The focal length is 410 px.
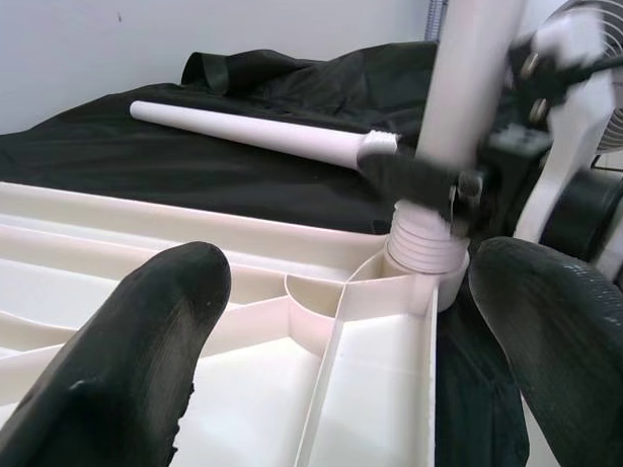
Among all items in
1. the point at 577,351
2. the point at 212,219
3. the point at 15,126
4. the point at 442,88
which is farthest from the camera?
the point at 15,126

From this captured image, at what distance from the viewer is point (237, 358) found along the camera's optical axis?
0.223 metres

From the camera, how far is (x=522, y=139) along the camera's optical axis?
18.9 centimetres

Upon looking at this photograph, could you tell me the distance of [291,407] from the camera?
0.636 ft

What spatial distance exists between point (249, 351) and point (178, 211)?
0.133 metres

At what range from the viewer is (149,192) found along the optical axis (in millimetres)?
393

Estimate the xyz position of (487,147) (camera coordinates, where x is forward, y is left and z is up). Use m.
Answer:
(0.199, -0.086, 0.042)

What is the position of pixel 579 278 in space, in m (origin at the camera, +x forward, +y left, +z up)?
(0.071, -0.047, -0.008)

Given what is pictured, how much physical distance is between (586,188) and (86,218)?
0.336 meters

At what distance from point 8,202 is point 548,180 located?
389mm

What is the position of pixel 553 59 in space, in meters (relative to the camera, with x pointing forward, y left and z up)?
(0.167, -0.100, 0.072)

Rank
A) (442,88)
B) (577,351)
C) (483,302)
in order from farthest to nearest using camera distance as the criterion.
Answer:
(442,88) > (483,302) > (577,351)

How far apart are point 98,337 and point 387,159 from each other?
199mm

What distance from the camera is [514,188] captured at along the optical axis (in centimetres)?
19.2

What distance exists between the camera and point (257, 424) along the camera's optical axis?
0.189 metres

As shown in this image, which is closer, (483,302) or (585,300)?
(585,300)

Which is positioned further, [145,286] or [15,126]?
[15,126]

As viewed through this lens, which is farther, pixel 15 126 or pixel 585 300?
pixel 15 126

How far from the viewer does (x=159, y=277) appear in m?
0.076

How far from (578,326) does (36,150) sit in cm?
54.6

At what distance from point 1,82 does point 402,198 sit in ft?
1.556

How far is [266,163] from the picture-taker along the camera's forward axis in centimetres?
44.8

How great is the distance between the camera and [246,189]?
0.405 m
